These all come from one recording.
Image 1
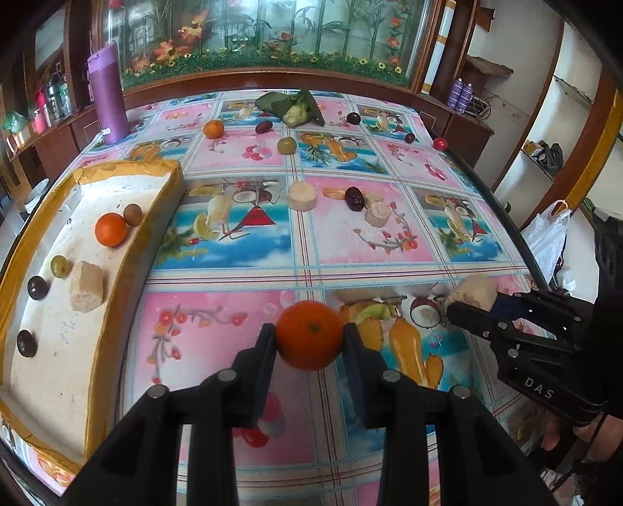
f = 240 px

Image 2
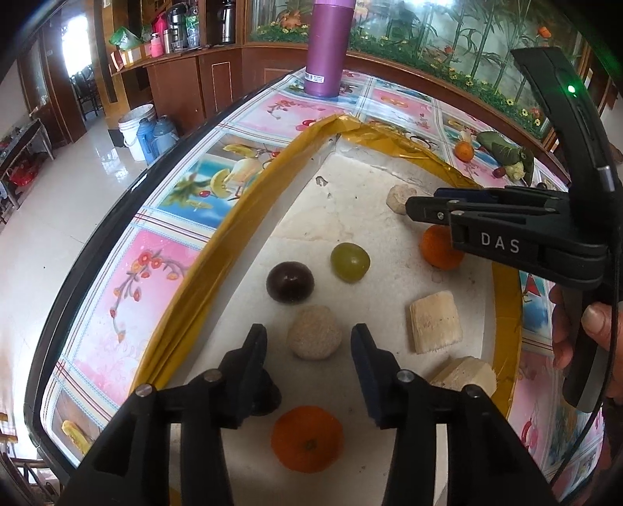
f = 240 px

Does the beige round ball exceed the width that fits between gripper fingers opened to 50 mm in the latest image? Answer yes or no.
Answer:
no
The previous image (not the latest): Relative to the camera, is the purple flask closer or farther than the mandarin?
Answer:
farther
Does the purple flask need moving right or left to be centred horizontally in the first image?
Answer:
left
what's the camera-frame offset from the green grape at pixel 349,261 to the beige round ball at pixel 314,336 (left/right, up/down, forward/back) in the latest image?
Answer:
21 mm to the left, 39 mm down, 22 mm back
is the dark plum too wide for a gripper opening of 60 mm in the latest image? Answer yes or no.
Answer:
no
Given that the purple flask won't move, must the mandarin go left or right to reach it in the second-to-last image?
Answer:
right
